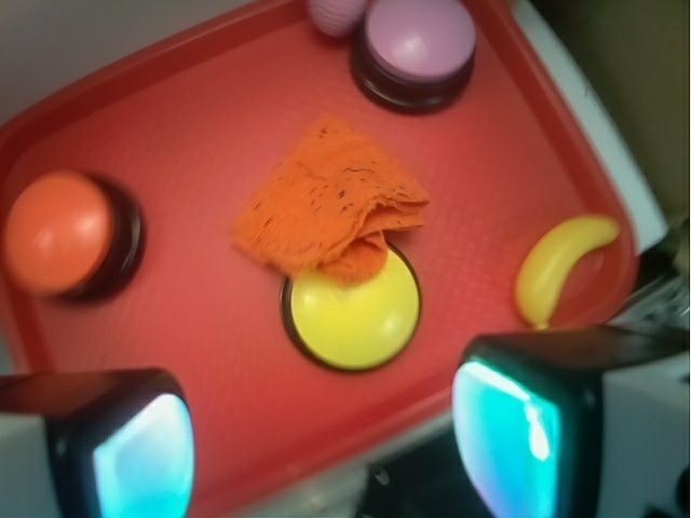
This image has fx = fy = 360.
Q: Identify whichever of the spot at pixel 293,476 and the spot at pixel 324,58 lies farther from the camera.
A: The spot at pixel 324,58.
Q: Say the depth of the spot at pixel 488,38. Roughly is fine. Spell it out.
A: Ten inches.
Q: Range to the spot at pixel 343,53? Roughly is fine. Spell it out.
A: Ten inches.
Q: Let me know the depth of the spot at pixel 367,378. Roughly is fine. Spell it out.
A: Nine inches.
